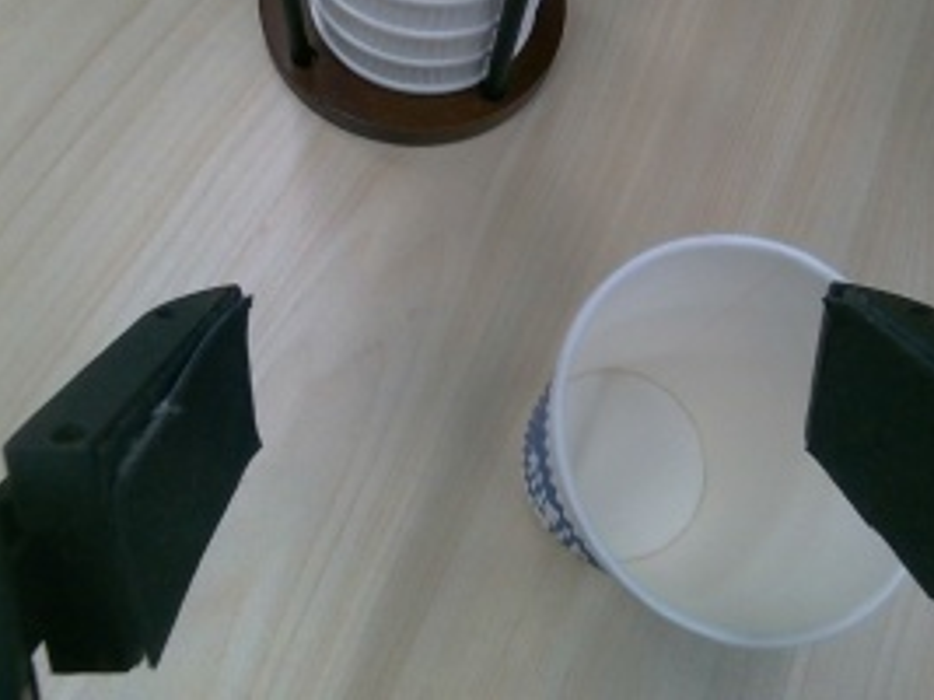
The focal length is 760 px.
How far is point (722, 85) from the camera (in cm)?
28.3
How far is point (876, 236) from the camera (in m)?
0.27
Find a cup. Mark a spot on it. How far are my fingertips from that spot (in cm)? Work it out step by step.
Where the fingertips would meet: at (524, 331), depth ≈ 11.4 cm
Cup: at (683, 491), depth ≈ 23.3 cm
Forward = object depth - fingertip depth = 23.3 - 11.4 = 11.9 cm
Right of the fingertips ≈ 5.9 cm
Down from the fingertips ≈ 5.7 cm
Straight-line distance = √(forward² + right² + down²) = √(11.9² + 5.9² + 5.7²) = 14.5 cm
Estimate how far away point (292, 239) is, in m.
0.24
